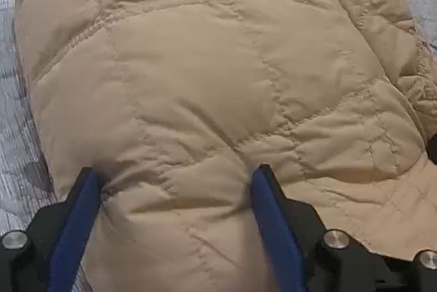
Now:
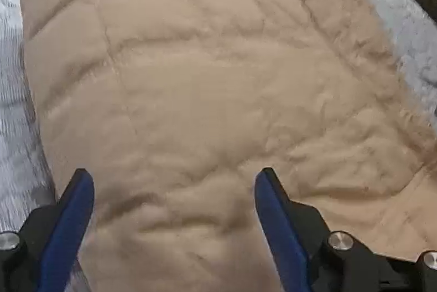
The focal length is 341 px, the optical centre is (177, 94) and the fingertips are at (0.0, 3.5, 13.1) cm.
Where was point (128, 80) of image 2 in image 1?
[121, 42]
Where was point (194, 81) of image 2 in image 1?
[194, 43]
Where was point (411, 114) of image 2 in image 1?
[428, 82]
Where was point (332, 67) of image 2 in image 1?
[345, 32]
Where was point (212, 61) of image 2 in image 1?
[215, 21]
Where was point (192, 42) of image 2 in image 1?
out of view
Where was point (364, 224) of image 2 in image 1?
[374, 202]
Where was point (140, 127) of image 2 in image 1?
[134, 95]
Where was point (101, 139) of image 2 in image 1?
[92, 108]
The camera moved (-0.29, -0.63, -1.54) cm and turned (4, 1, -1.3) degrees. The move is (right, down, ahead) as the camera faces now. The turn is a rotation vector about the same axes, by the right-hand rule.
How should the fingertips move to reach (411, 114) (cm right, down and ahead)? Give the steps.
Match in image 1: (428, 82)
Lens distortion: too large to triangulate
Depth by eye ≈ 18.2 cm
Right of the camera ≈ 15.1 cm
Down from the camera ≈ 1.3 cm
From the fingertips = (right, down, depth) − fingertips = (15.1, 1.3, 18.2) − (0.0, 3.5, 13.1) = (15.1, -2.2, 5.1) cm
Would the fingertips close on that exact spot? no
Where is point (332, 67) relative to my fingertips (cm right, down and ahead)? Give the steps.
Match in image 1: (345, 32)
Lens distortion: too large to triangulate
Depth by eye ≈ 18.4 cm
Right of the camera ≈ 9.1 cm
Down from the camera ≈ -1.6 cm
From the fingertips = (right, down, depth) − fingertips = (9.1, -1.6, 18.4) − (0.0, 3.5, 13.1) = (9.1, -5.1, 5.3) cm
Would the fingertips close on that exact spot? no
